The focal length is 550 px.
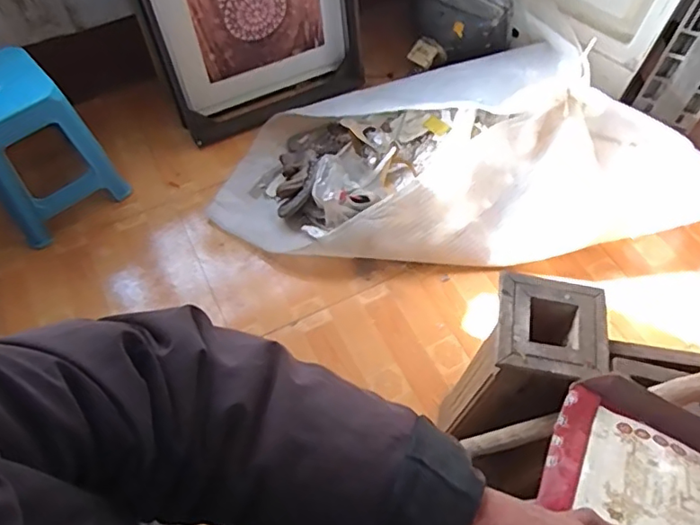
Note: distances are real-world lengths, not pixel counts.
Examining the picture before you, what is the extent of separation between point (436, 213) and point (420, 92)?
51.4 cm

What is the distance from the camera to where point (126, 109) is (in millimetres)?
2060

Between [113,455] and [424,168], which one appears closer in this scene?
[113,455]

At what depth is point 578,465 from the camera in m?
0.555

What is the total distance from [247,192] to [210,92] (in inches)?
16.57

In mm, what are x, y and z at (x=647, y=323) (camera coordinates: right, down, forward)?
(911, 186, 1718)

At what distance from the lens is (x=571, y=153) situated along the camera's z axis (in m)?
1.783

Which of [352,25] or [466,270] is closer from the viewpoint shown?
[466,270]

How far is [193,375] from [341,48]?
202.0 cm

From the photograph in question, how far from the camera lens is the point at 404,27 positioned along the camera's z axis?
2.265 meters

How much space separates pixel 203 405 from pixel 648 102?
2005 mm

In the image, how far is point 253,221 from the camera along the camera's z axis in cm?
188.7

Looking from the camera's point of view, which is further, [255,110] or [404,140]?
[255,110]

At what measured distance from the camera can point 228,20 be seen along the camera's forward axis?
73.81 inches

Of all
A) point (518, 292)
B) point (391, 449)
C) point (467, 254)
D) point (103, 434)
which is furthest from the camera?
point (467, 254)

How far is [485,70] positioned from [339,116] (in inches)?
21.62

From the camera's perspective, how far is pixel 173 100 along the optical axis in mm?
2066

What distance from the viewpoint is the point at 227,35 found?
6.299 feet

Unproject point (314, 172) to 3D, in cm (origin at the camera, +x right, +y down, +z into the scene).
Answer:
(-11.5, -29.5, 179.6)

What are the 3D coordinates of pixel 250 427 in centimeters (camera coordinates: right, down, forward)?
(-6.7, 11.1, 36.9)

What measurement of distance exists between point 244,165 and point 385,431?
170.0cm

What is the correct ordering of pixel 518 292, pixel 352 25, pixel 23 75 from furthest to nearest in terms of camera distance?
1. pixel 352 25
2. pixel 23 75
3. pixel 518 292

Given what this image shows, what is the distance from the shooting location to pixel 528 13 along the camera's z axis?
207.5 cm
